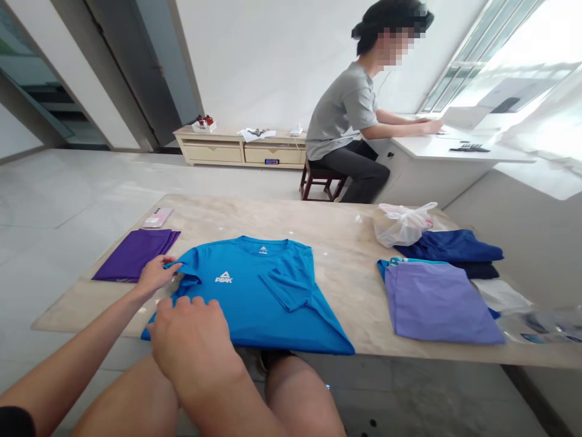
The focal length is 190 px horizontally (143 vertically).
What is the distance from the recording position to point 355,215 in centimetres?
86.3

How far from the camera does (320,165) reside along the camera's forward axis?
47.37 inches

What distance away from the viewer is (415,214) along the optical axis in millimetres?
672

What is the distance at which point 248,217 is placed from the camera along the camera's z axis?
31.27 inches

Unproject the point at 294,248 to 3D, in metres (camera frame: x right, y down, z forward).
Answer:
(0.012, 0.137, 0.660)

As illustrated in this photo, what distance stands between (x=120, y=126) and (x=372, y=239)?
2894 mm

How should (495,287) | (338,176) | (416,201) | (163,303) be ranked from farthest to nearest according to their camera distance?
(338,176)
(416,201)
(495,287)
(163,303)

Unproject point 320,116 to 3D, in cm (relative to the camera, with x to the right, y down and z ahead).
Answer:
(15.5, -71.7, 102.4)

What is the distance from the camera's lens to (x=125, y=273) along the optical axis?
0.523m

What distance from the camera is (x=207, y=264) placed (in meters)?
0.577

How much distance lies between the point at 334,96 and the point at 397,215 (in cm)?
82.4

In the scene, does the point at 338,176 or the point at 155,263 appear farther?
the point at 338,176

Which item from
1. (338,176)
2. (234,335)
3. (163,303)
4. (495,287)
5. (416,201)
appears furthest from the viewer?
(338,176)

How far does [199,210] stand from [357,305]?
0.742m

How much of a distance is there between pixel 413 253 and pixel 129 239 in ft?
3.258

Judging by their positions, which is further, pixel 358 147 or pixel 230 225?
pixel 358 147

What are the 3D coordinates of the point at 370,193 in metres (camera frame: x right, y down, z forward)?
(0.438, -0.182, 1.090)

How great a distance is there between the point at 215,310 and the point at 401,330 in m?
0.471

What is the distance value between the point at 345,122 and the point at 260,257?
103.9 cm

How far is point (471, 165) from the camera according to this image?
932 millimetres

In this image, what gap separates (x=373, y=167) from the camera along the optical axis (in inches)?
40.99

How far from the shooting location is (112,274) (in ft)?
1.697

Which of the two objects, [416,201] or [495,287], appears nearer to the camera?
[495,287]
